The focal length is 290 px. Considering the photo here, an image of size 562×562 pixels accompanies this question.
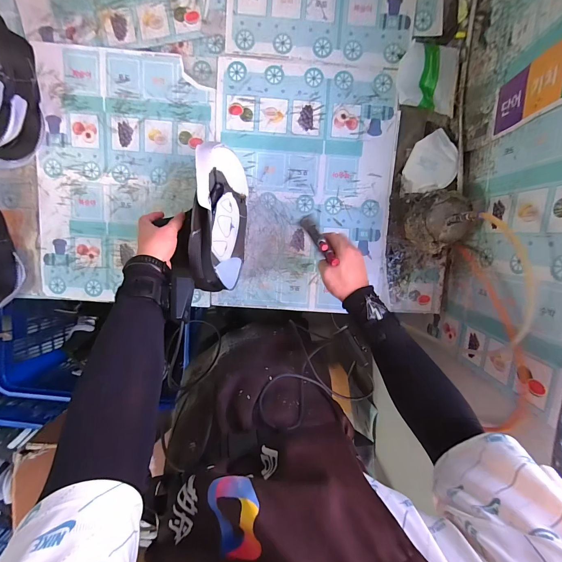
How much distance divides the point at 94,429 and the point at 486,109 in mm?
826

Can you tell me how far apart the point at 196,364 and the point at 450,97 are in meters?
0.85

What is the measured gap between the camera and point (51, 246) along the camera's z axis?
0.69 m

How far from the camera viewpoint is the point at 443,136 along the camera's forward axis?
0.62m

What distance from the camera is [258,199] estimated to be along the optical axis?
666mm

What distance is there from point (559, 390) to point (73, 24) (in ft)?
3.65

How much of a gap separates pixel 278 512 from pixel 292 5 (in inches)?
33.77

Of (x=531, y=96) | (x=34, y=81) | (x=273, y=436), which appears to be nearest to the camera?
(x=273, y=436)

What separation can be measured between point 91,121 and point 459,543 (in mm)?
901

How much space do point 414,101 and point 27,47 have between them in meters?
0.80

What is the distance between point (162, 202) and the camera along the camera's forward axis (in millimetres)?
668

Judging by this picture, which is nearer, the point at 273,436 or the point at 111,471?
the point at 111,471

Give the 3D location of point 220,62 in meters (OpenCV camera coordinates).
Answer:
(-0.126, -0.462, 0.642)

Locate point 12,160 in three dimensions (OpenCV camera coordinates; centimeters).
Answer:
(-59.1, -26.5, 67.6)

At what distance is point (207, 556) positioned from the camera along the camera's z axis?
0.789 feet

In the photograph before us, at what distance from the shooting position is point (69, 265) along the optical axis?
694mm

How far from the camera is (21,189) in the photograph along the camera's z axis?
27.13 inches

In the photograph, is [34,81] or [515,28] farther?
[34,81]

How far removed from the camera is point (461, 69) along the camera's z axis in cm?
62.1

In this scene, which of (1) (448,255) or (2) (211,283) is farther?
(1) (448,255)

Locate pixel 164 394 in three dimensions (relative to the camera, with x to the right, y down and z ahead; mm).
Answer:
(-361, 357, 913)

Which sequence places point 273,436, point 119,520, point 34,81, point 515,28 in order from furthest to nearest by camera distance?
1. point 34,81
2. point 515,28
3. point 273,436
4. point 119,520

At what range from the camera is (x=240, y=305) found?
69.6cm
